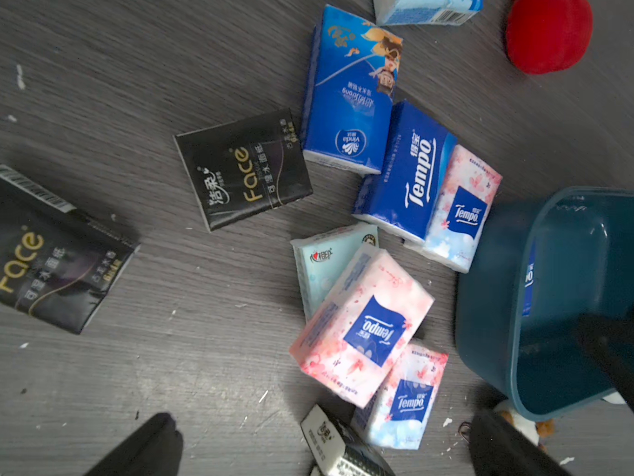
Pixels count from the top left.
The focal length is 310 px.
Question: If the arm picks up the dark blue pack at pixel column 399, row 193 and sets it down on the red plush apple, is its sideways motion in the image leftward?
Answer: no

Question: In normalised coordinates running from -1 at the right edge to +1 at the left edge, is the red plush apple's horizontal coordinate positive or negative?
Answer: negative

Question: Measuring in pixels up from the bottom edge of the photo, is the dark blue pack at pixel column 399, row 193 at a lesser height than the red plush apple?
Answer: yes

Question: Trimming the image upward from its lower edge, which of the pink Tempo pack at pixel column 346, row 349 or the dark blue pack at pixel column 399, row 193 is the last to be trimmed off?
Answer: the dark blue pack

